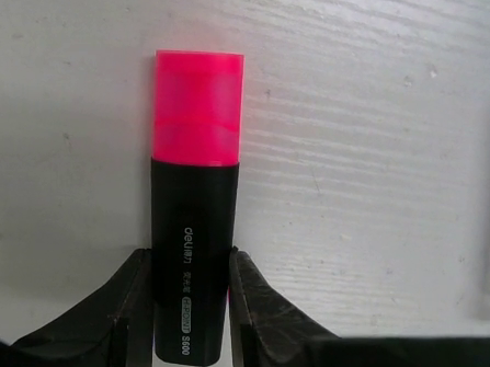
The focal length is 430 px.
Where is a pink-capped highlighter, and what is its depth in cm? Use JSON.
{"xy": [200, 84], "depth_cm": 12.1}
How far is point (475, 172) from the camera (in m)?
0.153
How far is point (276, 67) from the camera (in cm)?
13.7
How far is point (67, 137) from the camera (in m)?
0.138
